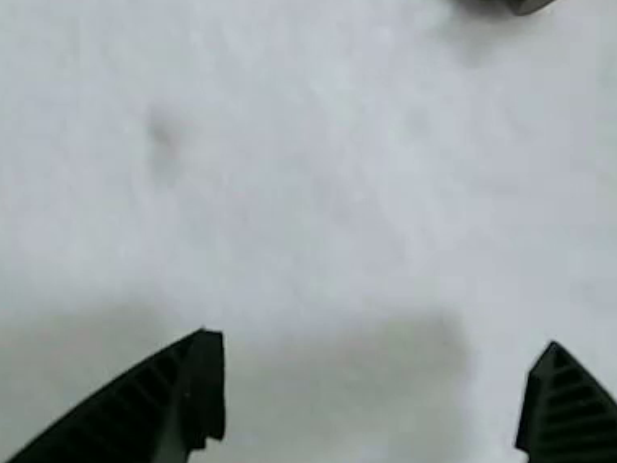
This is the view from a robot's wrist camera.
Is the gap between the camera and pixel (452, 330) smaller than 300 millimeters? Yes or no?

yes

How far back from the lens is pixel (83, 304)?

around 154 millimeters

Given 300 millimeters, is pixel (12, 189) nearer the camera than that? Yes or no?

yes

How far away from the viewer does pixel (306, 247) sit?

around 156 millimeters

From the camera, how far is pixel (374, 184)?

around 159 millimeters

